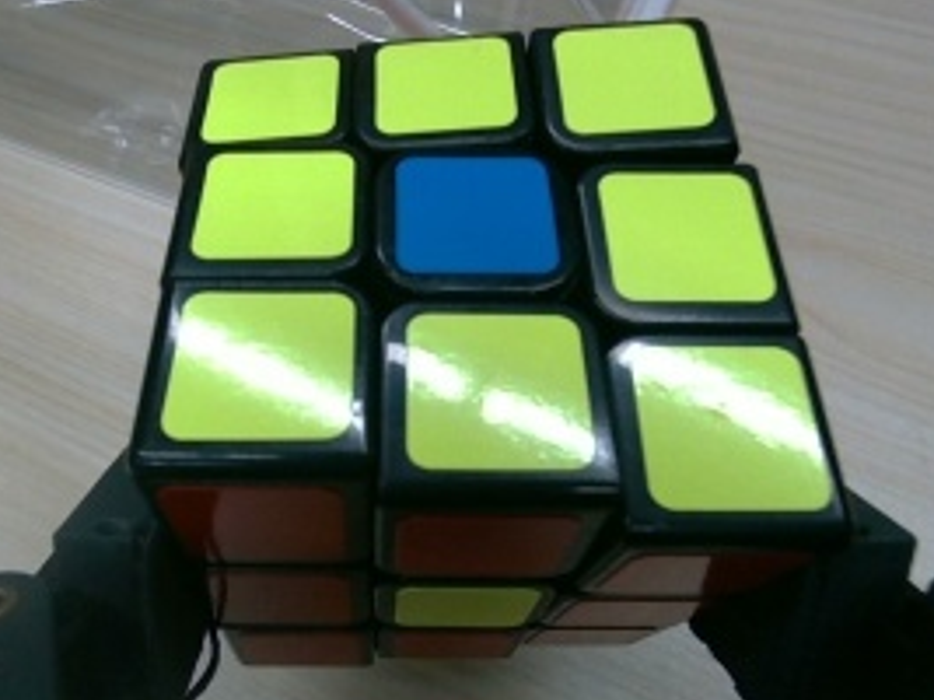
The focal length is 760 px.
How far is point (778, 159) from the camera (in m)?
0.203
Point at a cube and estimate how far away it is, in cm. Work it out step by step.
Position in the image: (631, 96)
Edge pixels: (540, 92), (722, 92)
Size in pixels = 722 - 540 = 182 px
Actual size ~ 1.8 cm
Distance from the camera = focal length * actual size / size in pixels = 760 * 1.8 / 182 = 7.5 cm
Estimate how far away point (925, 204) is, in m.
0.193
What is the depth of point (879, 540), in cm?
6.4
